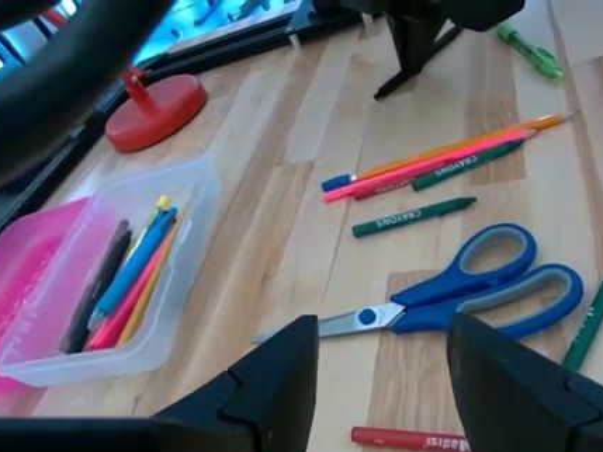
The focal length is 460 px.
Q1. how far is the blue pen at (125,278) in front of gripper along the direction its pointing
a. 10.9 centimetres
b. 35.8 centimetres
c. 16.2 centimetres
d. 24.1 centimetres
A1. d

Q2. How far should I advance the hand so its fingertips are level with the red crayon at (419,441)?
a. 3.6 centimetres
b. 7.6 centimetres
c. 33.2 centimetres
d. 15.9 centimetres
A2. b

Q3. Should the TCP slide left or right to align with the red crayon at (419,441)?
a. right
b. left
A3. a

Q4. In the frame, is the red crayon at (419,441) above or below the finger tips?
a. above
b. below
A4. b

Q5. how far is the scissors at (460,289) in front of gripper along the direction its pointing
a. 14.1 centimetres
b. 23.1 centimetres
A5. a

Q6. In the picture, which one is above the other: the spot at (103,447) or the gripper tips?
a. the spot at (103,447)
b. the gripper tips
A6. b

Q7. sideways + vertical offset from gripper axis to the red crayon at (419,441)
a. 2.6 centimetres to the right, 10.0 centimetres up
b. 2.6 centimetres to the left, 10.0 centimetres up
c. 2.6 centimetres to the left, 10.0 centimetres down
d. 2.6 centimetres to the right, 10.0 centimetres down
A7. d

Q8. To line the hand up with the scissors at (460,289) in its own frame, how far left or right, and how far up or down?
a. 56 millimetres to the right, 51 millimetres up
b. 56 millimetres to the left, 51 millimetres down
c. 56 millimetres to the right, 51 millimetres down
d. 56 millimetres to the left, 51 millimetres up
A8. c

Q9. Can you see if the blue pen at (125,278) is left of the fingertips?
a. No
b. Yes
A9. b

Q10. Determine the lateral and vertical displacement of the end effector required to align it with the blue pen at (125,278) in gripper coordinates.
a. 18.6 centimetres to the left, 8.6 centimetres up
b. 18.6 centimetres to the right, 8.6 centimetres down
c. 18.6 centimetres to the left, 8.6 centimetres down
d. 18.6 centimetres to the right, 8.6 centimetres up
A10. c

